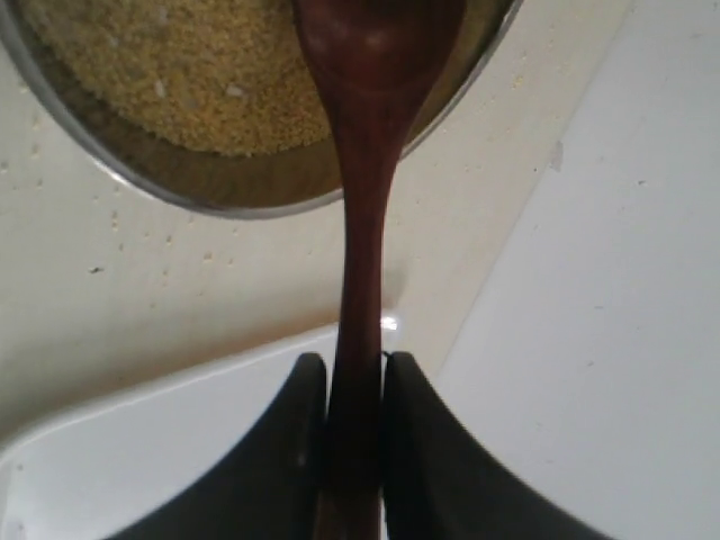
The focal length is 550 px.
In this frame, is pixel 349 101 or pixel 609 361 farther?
pixel 609 361

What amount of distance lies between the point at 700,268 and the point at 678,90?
11.9 cm

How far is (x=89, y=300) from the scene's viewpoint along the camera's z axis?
7.81 inches

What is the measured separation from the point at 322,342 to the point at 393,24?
0.25 meters

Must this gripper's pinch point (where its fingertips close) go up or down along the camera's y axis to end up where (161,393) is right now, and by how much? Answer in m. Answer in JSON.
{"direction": "down", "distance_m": 0.034}

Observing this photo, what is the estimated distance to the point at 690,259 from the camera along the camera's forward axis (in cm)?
38.0

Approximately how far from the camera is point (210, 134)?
0.450ft

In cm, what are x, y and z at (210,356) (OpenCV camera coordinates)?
(-7.1, 5.3, 26.8)

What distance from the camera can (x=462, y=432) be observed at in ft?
0.29

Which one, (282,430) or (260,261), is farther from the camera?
(260,261)

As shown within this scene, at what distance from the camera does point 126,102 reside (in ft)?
0.39

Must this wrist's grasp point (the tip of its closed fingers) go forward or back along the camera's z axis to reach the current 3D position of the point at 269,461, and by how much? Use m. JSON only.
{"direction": "back", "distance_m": 0.043}

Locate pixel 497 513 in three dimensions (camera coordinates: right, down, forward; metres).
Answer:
(0.017, 0.032, 0.067)

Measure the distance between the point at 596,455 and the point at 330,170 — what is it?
0.41 metres

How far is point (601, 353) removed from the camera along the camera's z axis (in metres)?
0.43

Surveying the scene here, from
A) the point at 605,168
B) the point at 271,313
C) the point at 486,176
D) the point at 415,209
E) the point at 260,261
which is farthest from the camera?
the point at 605,168

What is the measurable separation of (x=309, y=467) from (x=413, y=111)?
0.232ft

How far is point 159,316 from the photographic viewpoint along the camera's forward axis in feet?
0.75

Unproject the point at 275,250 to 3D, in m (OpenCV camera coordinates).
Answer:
(-0.038, 0.002, 0.257)

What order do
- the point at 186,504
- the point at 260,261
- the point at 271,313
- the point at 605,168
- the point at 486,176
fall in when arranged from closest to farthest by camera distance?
the point at 186,504 < the point at 260,261 < the point at 271,313 < the point at 486,176 < the point at 605,168

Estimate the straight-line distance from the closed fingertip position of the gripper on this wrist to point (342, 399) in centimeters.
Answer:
2.1

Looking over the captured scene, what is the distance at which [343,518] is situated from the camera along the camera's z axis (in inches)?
3.77

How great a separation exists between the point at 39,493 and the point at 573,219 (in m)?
0.38

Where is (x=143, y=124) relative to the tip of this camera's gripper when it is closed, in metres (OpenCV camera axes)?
(-0.047, -0.059, 0.003)

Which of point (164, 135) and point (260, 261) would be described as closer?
point (164, 135)

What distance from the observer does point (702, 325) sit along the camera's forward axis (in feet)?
1.25

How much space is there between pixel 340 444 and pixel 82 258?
129mm
